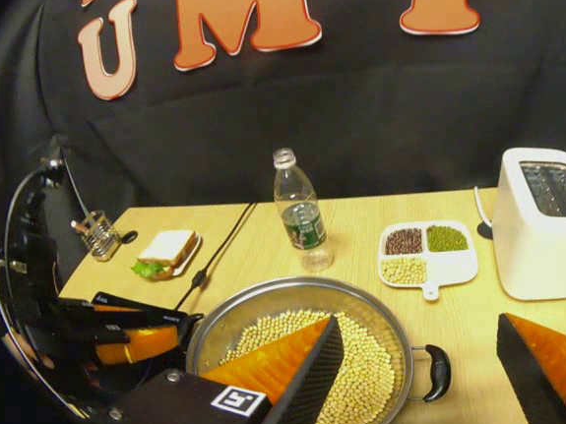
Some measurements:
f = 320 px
Figure out whether point (x=474, y=107) or point (x=530, y=150) is nearer the camera. Point (x=530, y=150)
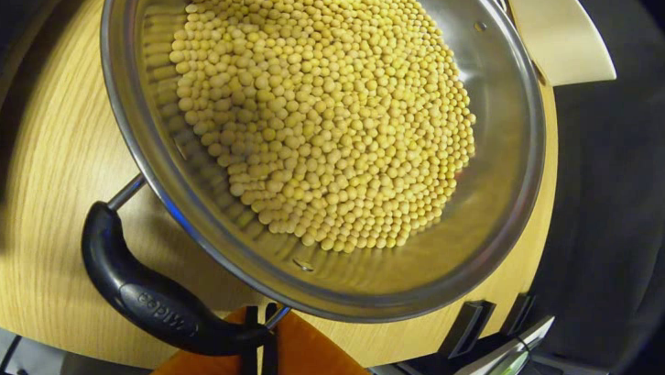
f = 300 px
Figure out whether point (x=400, y=120) or point (x=267, y=31) is nearer the camera. Point (x=267, y=31)
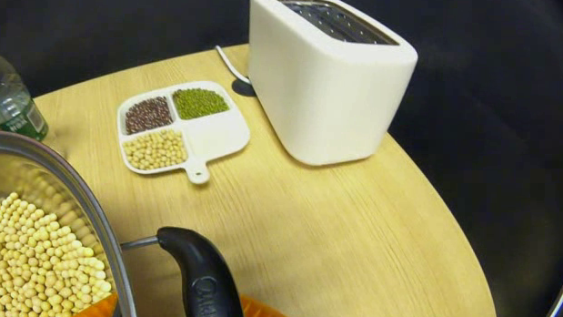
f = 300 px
Figure out whether point (x=303, y=46) or point (x=286, y=206) is nearer the camera. Point (x=303, y=46)
